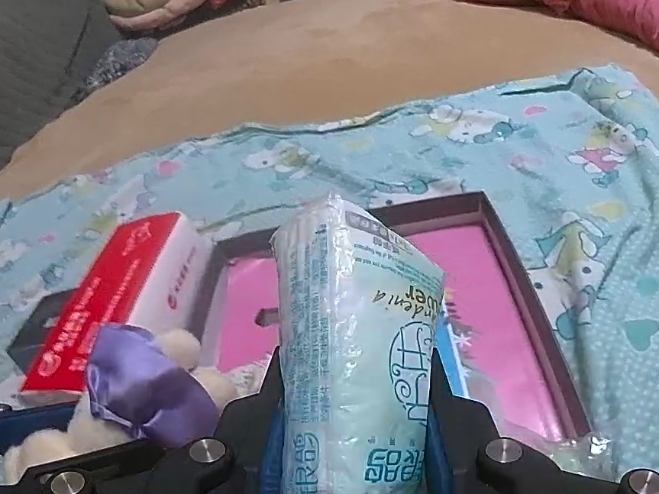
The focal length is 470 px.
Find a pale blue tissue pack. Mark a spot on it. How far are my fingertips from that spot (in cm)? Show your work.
Where the fingertips would meet: pixel (364, 368), depth ≈ 12.9 cm
Pale blue tissue pack: pixel (359, 293), depth ≈ 10.0 cm
Forward = object depth - fingertip depth = 10.0 - 12.9 = -2.9 cm
Right of the fingertips ≈ -0.1 cm
Down from the fingertips ≈ -2.5 cm
Straight-line distance = sqrt(forward^2 + right^2 + down^2) = sqrt((-2.9)^2 + (-0.1)^2 + (-2.5)^2) = 3.8 cm
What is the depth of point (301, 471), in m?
0.085
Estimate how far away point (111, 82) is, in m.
1.254
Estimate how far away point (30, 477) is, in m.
0.104
